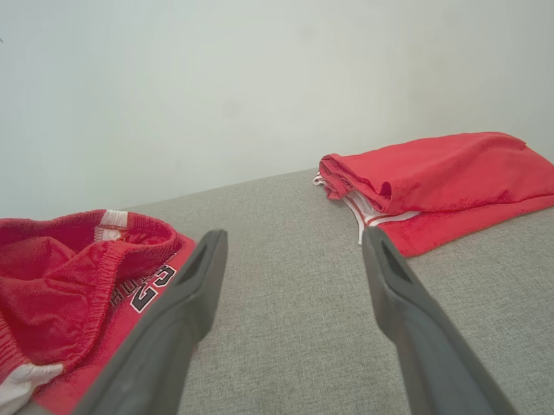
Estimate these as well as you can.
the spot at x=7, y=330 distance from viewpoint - 20.3 cm
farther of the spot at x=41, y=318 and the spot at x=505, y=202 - The spot at x=505, y=202
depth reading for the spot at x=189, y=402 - 18.5 cm
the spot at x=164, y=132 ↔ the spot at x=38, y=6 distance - 23.7 cm
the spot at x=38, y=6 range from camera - 51.9 cm
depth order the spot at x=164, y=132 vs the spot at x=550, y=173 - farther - The spot at x=164, y=132
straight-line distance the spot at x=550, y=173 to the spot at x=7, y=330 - 43.2 cm
